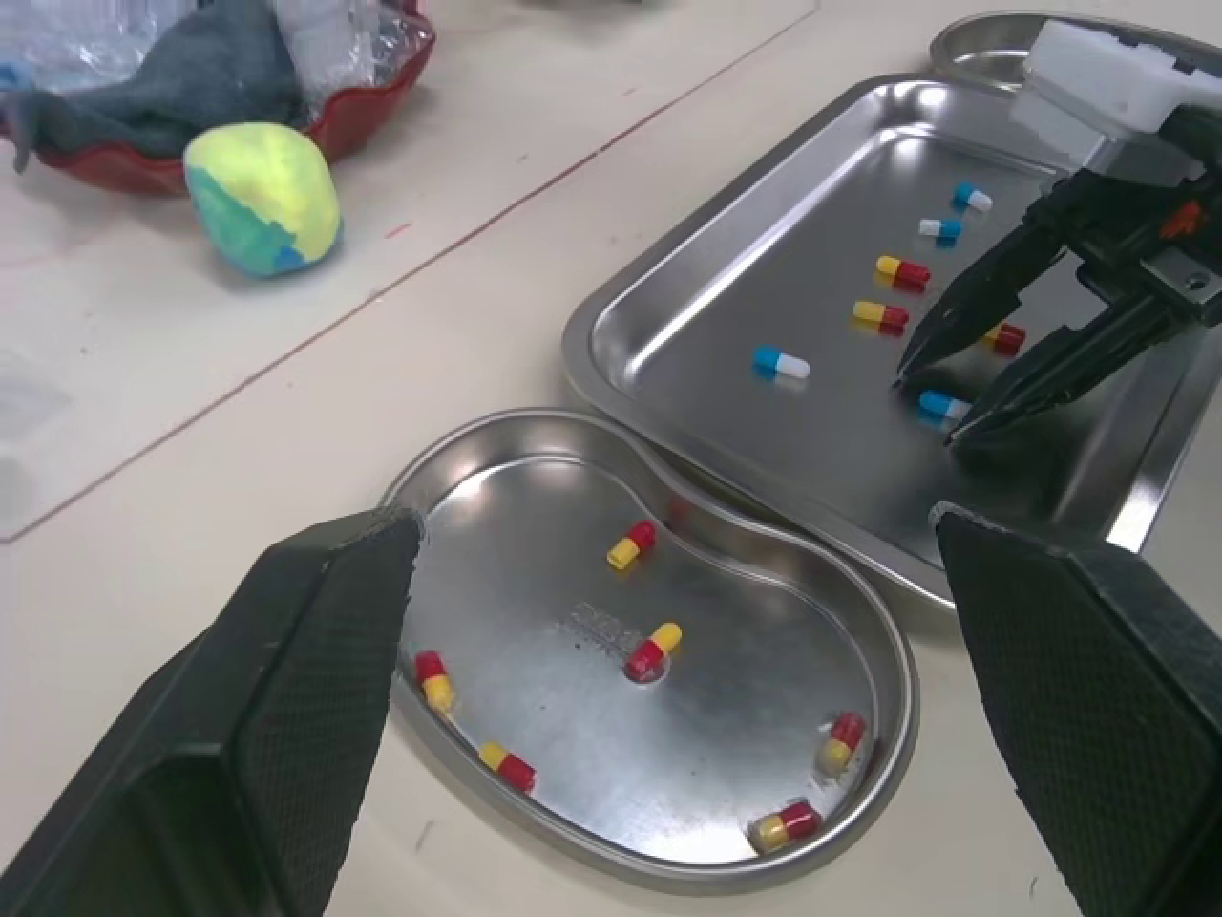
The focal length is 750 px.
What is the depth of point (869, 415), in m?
0.290
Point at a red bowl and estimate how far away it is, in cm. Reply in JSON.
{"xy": [354, 113], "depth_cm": 39.7}
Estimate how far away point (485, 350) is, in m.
0.322
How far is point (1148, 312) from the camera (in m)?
0.233
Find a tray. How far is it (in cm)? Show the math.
Location: (655, 772)
Endpoints: (531, 828), (719, 506)
Size in the image = √((719 - 531)² + (828 - 506)²) = 373 px
Actual size ≈ 11.1 cm
Depth = focal length × actual size / size in the image = 750 × 11.1 / 373 = 22.3 cm
